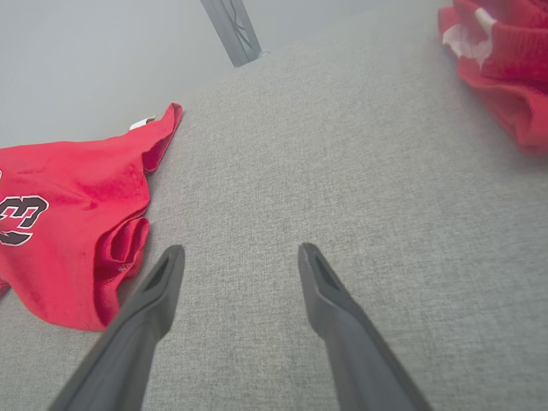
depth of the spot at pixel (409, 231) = 0.14 m
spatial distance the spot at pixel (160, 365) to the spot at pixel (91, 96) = 0.74 m
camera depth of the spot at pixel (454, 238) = 0.13 m
